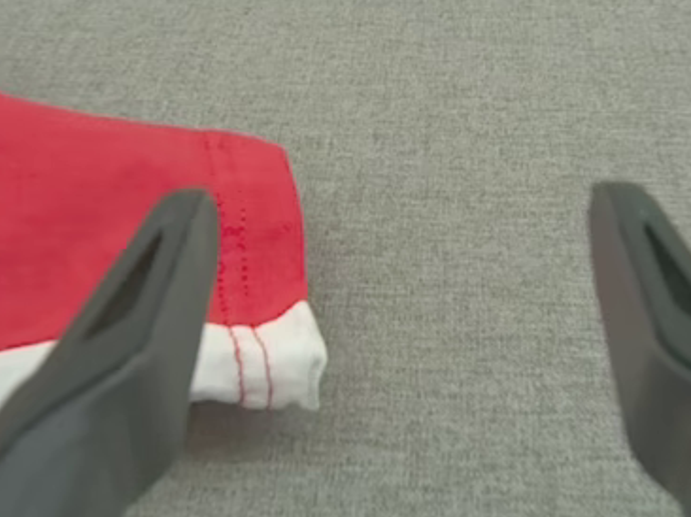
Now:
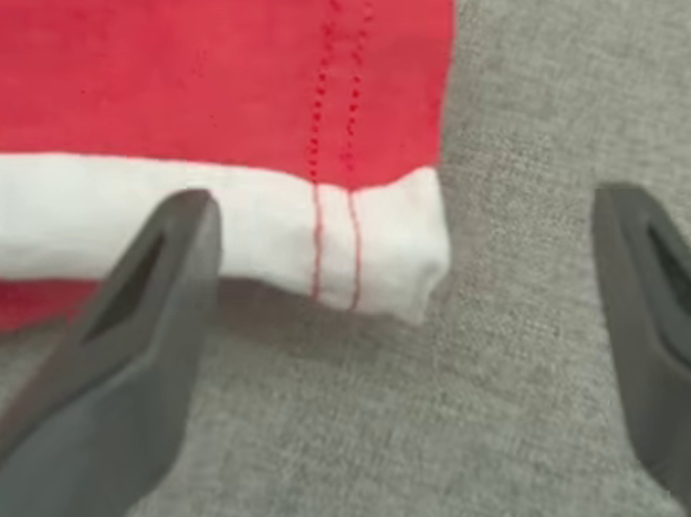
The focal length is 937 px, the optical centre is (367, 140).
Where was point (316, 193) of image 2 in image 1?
[231, 331]
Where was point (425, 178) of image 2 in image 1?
[303, 308]
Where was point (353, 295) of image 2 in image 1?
[268, 391]
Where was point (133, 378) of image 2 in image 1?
on the gripper
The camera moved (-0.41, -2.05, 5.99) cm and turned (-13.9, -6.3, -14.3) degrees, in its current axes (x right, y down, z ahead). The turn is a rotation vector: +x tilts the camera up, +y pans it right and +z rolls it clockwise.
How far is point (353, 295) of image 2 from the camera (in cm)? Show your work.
Same point in image 1: (268, 391)
Lens distortion: small
Corrected for the turn = (268, 391) rotated by (13.9, 6.3, 14.3) degrees = (343, 141)
Disparity in y = 141 - 295 = -154 px
Pixels from centre = 141 - 140 = 1 px
Depth = (focal length * move down - pixels from centre * move ahead) / disparity = (937 * (-2.05) - 1 * 5.99) / (-154) = (-1920.85 - 5.99) / (-154) = -1926.84 / (-154) = 12.5 cm
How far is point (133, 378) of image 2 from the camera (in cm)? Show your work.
Same point in image 1: it moves with the camera, so can't triangulate
Depth ≈ 8.2 cm
